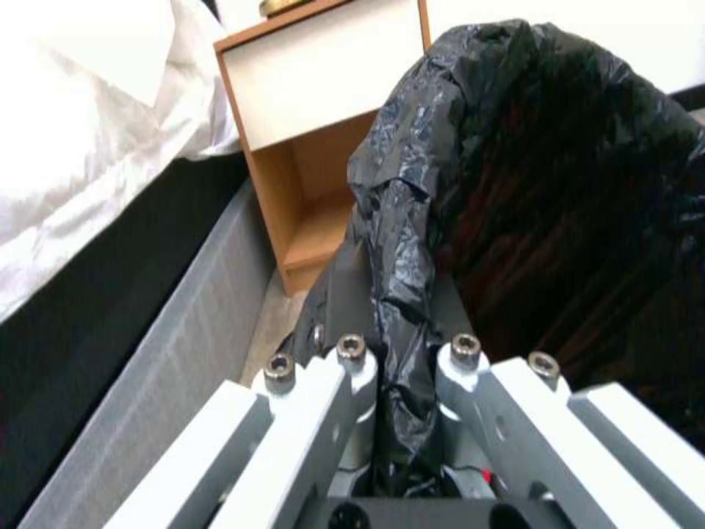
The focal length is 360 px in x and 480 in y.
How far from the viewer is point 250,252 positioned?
0.84 m

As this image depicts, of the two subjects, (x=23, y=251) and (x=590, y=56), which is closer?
(x=590, y=56)

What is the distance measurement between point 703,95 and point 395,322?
129.9 cm

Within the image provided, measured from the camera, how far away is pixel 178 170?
65.9cm

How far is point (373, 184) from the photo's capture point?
116 mm

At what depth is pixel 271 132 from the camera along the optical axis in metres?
0.73

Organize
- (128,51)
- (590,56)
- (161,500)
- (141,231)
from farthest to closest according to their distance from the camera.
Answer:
(141,231) → (128,51) → (590,56) → (161,500)

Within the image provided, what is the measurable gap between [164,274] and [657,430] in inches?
24.98

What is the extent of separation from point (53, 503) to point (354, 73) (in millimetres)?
627

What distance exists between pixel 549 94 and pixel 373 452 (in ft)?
0.42

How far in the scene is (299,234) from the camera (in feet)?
3.10

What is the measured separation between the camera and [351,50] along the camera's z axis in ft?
2.15

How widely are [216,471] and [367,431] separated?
0.04m

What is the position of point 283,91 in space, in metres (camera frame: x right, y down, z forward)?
(-0.134, -0.251, 0.695)

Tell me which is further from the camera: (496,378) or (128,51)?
(128,51)

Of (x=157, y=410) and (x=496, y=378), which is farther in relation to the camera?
(x=157, y=410)

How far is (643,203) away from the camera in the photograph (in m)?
0.17

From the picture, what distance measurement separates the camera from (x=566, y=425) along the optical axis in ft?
0.22

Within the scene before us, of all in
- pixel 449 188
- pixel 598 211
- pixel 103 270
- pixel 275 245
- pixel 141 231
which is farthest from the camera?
pixel 275 245

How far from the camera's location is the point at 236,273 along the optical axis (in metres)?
0.76

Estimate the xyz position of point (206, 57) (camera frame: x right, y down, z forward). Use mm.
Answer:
(-247, -263, 605)

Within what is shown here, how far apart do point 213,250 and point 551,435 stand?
2.336 feet

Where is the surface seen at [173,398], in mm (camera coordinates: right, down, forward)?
(-255, 145, 508)
